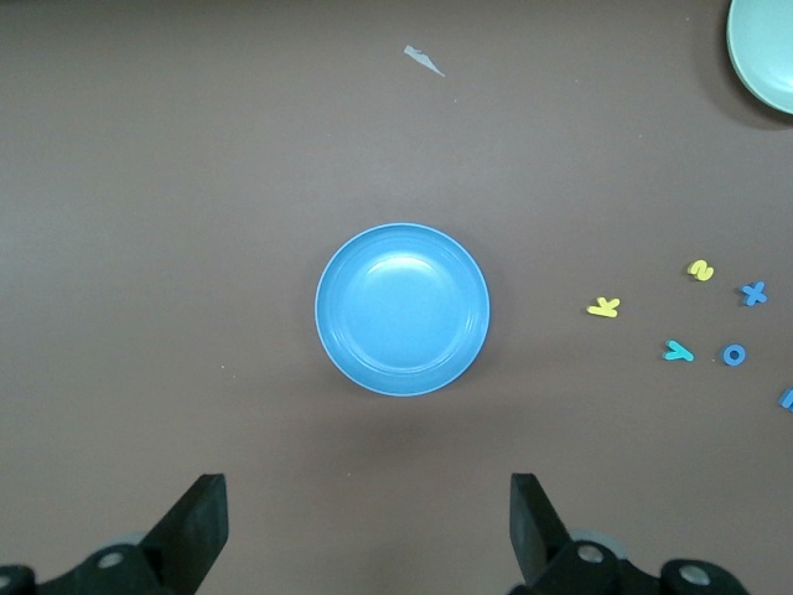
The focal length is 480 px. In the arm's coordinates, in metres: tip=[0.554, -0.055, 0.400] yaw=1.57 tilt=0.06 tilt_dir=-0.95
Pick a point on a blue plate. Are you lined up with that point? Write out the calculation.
Blue plate: at (403, 303)
Spot straight below the gripper: (407, 314)
Error right in the image ≈ -0.005 m
Error up in the image ≈ 0.014 m
Image right, in the arm's axes = (cos(yaw), sin(yaw)) = (cos(1.57), sin(1.57)) = (0.001, 1.000)
Image up, in the arm's axes = (-sin(yaw), cos(yaw)) = (-1.000, 0.001)
Move = error right × image right + error up × image up = -0.005 × (0.001, 1.000) + 0.014 × (-1.000, 0.001) = (-0.014, -0.005) m
Target = tip + move = (0.554, -0.055) + (-0.014, -0.005) = (0.540, -0.060) m
Length of the move = √((-0.014)² + (-0.005)²) = 0.015 m
Lined up (within 0.02 m)? 0.015 < 0.02, so yes
